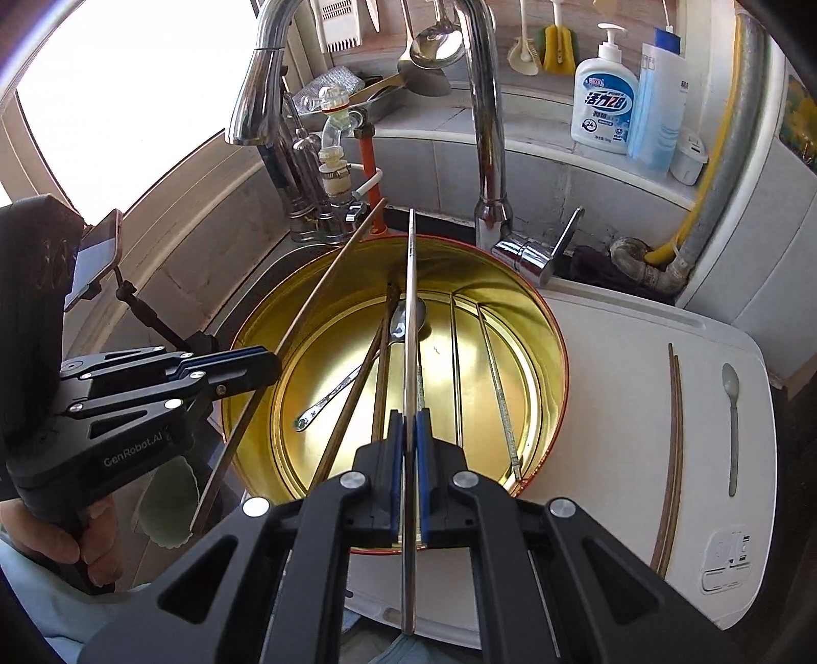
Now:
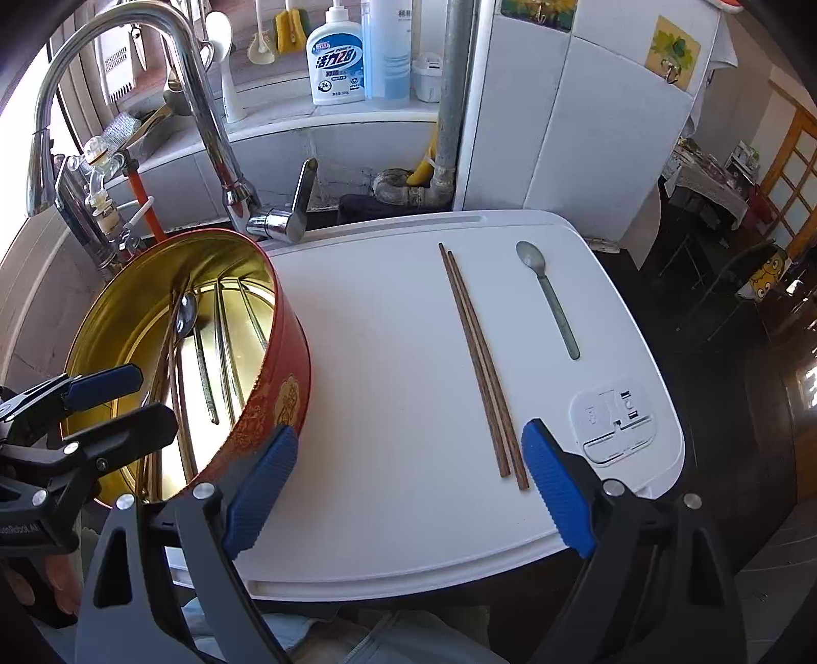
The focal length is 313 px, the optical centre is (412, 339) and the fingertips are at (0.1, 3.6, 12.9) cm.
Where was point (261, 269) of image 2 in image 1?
[507, 305]
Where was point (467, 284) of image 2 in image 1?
[683, 394]
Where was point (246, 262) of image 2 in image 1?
[487, 287]
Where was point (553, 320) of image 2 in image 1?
[729, 455]
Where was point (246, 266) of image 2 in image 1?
[486, 293]
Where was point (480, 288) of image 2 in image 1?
[691, 403]
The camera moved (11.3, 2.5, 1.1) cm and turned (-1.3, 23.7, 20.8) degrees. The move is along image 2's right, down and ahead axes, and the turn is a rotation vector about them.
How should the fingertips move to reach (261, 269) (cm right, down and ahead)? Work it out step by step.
Same point in image 1: (507, 305)
Lens distortion: too large to triangulate
Depth ≈ 27.8 cm
Right of the camera ≈ -14.9 cm
Down from the camera ≈ -6.9 cm
Offset = (right, down, depth) - fingertips = (-14.9, -6.9, 27.8) - (0.1, 3.6, 12.9) = (-15.0, -10.5, 14.9) cm
Between the fingers? no
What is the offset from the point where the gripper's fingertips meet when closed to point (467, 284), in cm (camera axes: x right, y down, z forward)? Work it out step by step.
Same point in image 1: (683, 394)
Lens distortion: too large to triangulate
Depth ≈ 31.7 cm
Right of the camera ≈ 5.8 cm
Down from the camera ≈ -5.7 cm
Offset = (right, down, depth) - fingertips = (5.8, -5.7, 31.7) - (0.1, 3.6, 12.9) = (5.7, -9.3, 18.8) cm
Between the fingers? no
